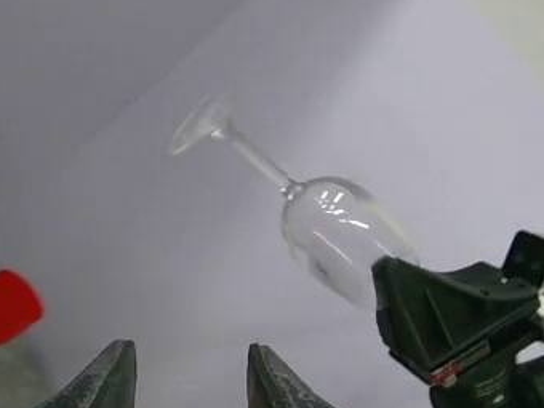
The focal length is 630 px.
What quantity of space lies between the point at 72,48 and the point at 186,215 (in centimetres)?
30.7

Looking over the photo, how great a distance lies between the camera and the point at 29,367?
3.153 feet

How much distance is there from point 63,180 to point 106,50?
268 mm

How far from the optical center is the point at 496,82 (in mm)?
928

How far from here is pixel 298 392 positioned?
4.18 inches

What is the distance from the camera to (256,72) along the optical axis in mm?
1039

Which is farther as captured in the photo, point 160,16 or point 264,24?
point 264,24

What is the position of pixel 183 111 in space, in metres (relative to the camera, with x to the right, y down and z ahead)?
(-0.151, -0.155, 1.066)

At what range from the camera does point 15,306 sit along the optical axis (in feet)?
2.47

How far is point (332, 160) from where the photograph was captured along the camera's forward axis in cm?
96.8

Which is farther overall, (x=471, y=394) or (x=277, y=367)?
(x=471, y=394)

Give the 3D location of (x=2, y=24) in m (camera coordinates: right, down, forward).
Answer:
(-0.359, -0.239, 0.824)

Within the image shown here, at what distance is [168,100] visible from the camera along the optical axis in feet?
3.54

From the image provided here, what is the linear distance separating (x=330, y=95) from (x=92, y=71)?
37.3 centimetres

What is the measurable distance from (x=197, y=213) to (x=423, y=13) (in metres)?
0.45

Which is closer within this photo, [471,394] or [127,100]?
[471,394]

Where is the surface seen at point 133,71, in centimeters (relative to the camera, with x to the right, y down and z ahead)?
(-23.0, -21.8, 104.2)

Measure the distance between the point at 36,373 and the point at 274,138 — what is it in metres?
0.54

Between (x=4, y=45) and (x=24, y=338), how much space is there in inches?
18.73

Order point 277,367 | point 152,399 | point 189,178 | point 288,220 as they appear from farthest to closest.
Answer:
point 189,178 > point 152,399 > point 288,220 > point 277,367

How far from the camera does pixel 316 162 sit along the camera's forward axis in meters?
0.97

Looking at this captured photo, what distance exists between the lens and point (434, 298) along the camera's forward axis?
1.443ft

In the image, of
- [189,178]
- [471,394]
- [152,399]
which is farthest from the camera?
[189,178]
